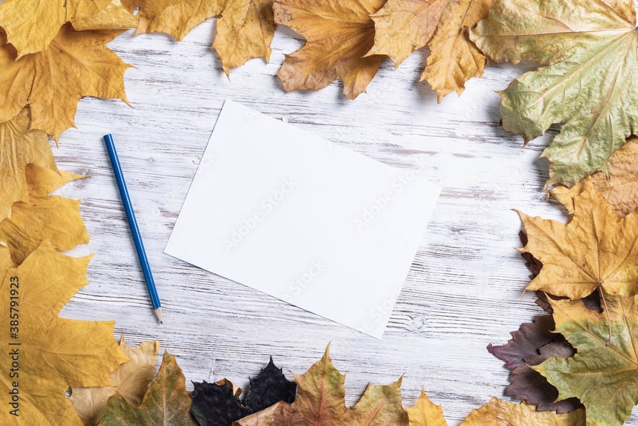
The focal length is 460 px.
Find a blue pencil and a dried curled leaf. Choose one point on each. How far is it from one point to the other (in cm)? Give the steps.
Blue pencil: at (133, 225), depth ≈ 40.7 cm
Dried curled leaf: at (534, 354), depth ≈ 42.2 cm
Offset in the image plane ≈ 38.4 cm
Depth offset = 42.2 − 40.7 = 1.5 cm
Straight-line distance = √(offset in the image plane² + depth offset²) = √(38.4² + 1.5²) = 38.4 cm
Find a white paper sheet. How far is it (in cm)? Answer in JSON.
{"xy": [302, 219], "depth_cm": 42.0}
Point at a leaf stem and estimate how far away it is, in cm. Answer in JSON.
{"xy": [607, 313], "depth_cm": 40.3}
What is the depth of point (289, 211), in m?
0.419
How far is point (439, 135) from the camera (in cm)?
42.6
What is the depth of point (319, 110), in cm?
42.1
